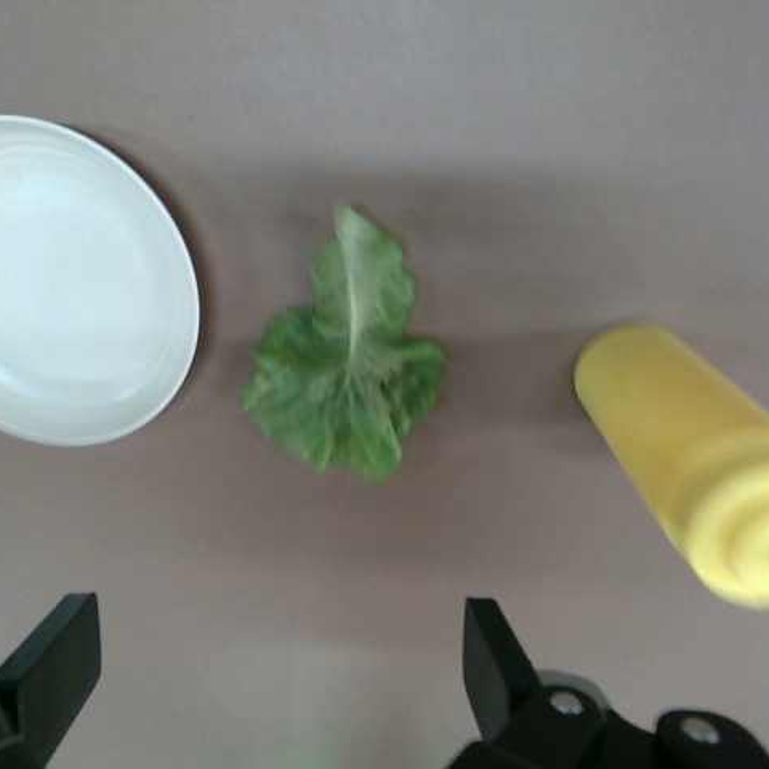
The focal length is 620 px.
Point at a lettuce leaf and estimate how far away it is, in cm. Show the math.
Position in the image: (346, 354)
Edge pixels: (295, 457), (408, 268)
Apparent span = sqrt((408 - 295)^2 + (457 - 268)^2) = 220 px
Physical span: about 14.2 cm
Distance = focal length * physical span / apparent span = 620 * 14.2 / 220 = 40.0 cm
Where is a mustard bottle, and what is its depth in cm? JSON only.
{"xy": [702, 465], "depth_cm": 23.9}
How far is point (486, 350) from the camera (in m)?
0.380
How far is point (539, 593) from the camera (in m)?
0.450
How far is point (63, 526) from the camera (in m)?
0.467
